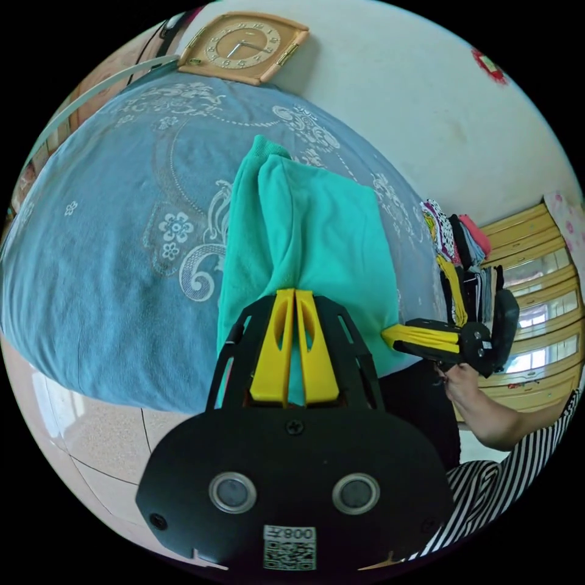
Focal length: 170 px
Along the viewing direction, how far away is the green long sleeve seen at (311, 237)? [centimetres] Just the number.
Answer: 24.0
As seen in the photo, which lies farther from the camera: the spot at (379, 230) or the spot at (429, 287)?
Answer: spot at (429, 287)
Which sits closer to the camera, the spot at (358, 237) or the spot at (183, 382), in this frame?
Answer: spot at (183, 382)
